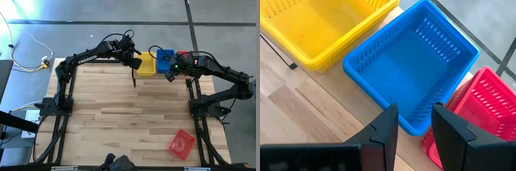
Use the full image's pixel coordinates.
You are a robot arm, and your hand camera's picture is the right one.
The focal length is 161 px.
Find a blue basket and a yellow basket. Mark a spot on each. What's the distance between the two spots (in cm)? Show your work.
Blue basket: at (407, 71), depth ≈ 25.2 cm
Yellow basket: at (313, 22), depth ≈ 24.1 cm
Offset in the image plane ≈ 16.0 cm
Depth offset = 25.2 - 24.1 = 1.1 cm
Total distance = √(offset in the image plane² + depth offset²) = √(16.0² + 1.1²) = 16.0 cm
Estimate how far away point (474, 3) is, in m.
1.575
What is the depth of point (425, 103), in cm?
22.6
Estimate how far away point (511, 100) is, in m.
0.242
